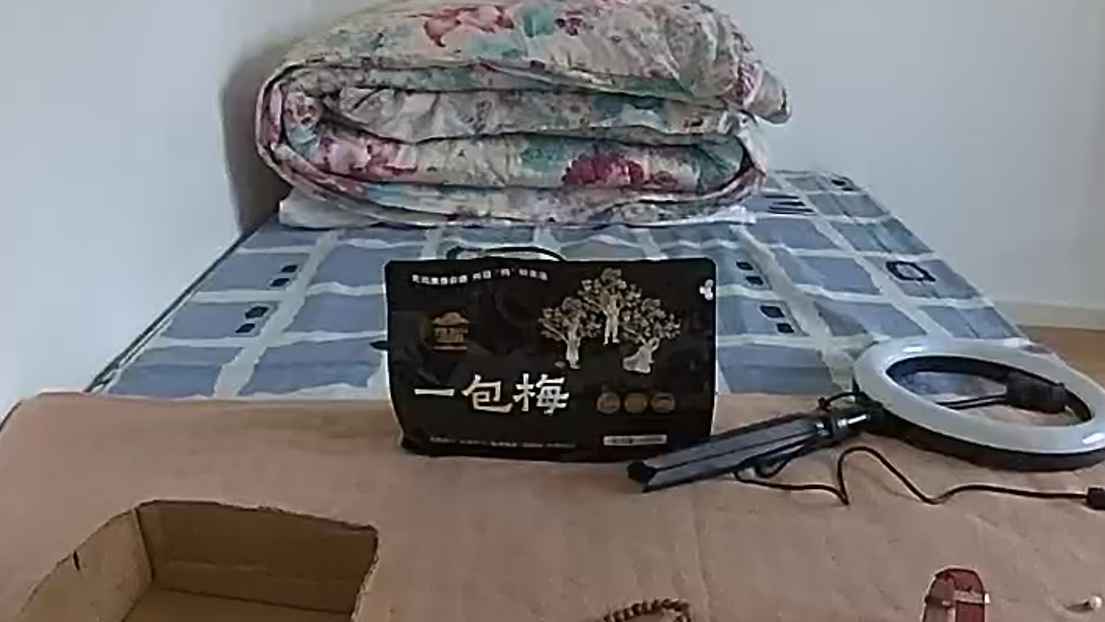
Input: Please check if the black bag seen at x=535, y=358's width goes beyond 200 mm.
Output: no
Input: What is the real-world size of the black bag seen at x=535, y=358 at its longest in millimetres? Use a full sentence.
Output: The actual length of the black bag seen at x=535, y=358 is close to 233 mm.
Input: What is the true 3D distance from the black bag seen at x=535, y=358 to the cardboard box seen at x=232, y=619 in millimetres? Use a full sentence.
Output: The distance separating the black bag seen at x=535, y=358 and the cardboard box seen at x=232, y=619 is roughly 284 mm.
